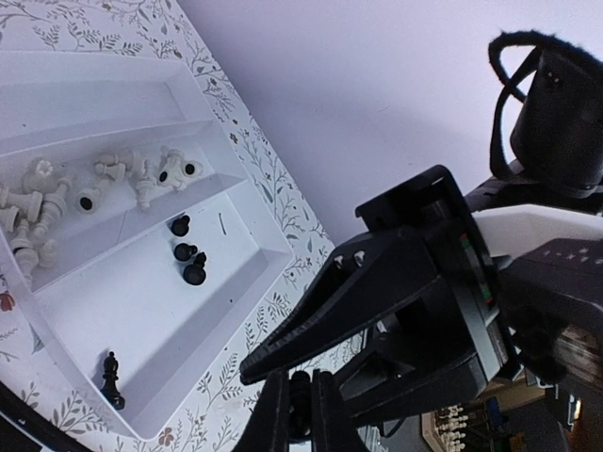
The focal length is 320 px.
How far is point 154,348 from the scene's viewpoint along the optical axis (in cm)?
20.4

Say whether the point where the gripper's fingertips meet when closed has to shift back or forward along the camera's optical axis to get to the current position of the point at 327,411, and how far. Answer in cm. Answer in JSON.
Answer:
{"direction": "back", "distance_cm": 2.5}

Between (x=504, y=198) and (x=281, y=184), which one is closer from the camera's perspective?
(x=504, y=198)

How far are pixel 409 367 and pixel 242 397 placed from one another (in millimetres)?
190

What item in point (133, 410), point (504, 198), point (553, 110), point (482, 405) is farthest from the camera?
point (482, 405)

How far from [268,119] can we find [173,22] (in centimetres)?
24.3

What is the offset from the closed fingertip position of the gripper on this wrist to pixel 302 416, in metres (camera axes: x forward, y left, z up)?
(-0.012, -0.001, -0.005)

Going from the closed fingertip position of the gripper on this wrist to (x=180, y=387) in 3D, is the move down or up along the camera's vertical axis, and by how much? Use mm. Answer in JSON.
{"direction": "down", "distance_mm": 59}

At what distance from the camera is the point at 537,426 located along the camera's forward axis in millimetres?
2085

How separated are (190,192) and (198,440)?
22.5 cm

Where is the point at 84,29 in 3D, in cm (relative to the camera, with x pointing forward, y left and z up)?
(24.6, 22.8, 20.4)

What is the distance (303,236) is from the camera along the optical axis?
493 millimetres

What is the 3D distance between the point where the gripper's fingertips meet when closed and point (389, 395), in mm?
37

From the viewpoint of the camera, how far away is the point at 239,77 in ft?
1.773

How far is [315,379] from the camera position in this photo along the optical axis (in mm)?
84

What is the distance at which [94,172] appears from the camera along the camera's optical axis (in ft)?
0.698

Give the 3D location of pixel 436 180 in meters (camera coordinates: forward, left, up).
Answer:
(0.113, -0.052, 0.016)

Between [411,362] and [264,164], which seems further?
[264,164]

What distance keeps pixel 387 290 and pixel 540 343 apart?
0.053 metres

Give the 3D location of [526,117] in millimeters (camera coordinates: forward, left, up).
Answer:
(121, -108, 50)

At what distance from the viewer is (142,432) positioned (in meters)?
0.143

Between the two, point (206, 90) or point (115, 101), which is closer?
point (115, 101)

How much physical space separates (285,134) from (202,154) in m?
0.252

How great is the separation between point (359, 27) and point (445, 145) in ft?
0.820

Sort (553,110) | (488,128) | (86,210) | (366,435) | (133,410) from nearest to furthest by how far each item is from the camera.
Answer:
(553,110) → (133,410) → (86,210) → (366,435) → (488,128)

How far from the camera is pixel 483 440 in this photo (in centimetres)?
238.8

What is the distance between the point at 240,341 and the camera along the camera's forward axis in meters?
0.285
